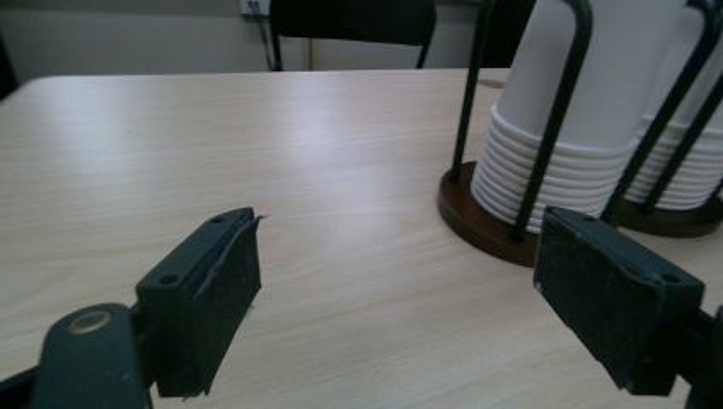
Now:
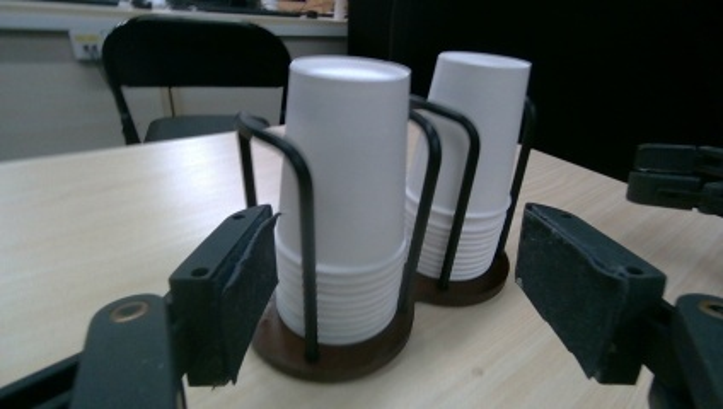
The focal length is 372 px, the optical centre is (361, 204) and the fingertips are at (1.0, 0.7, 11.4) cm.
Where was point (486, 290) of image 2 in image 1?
[698, 224]
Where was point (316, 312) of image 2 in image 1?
[536, 194]
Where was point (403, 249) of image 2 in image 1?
[635, 145]
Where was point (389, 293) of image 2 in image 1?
[603, 193]
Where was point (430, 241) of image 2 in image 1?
[649, 159]
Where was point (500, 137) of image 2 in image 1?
out of view
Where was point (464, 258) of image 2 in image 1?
[682, 183]
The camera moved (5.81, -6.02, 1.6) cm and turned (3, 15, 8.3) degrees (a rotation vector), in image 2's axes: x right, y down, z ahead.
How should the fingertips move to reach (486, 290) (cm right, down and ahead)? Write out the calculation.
Match in image 1: (698, 224)
Lens distortion: small
Without the rotation = (698, 224) rotated by (-3, -15, -8.3) degrees = (553, 204)
Shift in y = 204 - 290 = -86 px
Pixels from centre = 204 - 204 = 0 px
Depth = (focal length * move down - pixels from centre * move ahead) / shift = (372 * (-6.02) - 0 * 1.6) / (-86) = (-2239.44 - 0) / (-86) = -2239.44 / (-86) = 26.0 cm
Right of the camera = (x - centre x) * depth / focal length = (486 - 361) * 26.0 / 372 = 8.7 cm
Down from the camera = (y - centre y) * depth / focal length = (290 - 204) * 26.0 / 372 = 6.0 cm
Offset = (right, down, depth) - fingertips = (8.7, 6.0, 26.0) - (1.0, 0.7, 11.4) = (7.7, 5.3, 14.6) cm
Between the fingers? no
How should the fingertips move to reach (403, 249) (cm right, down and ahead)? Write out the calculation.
Match in image 1: (635, 145)
Lens distortion: small
Without the rotation = (635, 145) rotated by (-3, -15, -8.3) degrees = (497, 144)
Shift in y = 144 - 249 = -105 px
Pixels from centre = 144 - 204 = -60 px
Depth = (focal length * move down - pixels from centre * move ahead) / shift = (372 * (-6.02) - (-60) * 1.6) / (-105) = (-2239.44 - (-96)) / (-105) = -2143.44 / (-105) = 20.4 cm
Right of the camera = (x - centre x) * depth / focal length = (403 - 361) * 20.4 / 372 = 2.3 cm
Down from the camera = (y - centre y) * depth / focal length = (249 - 204) * 20.4 / 372 = 2.5 cm
Offset = (right, down, depth) - fingertips = (2.3, 2.5, 20.4) - (1.0, 0.7, 11.4) = (1.3, 1.8, 9.0) cm
Between the fingers? no
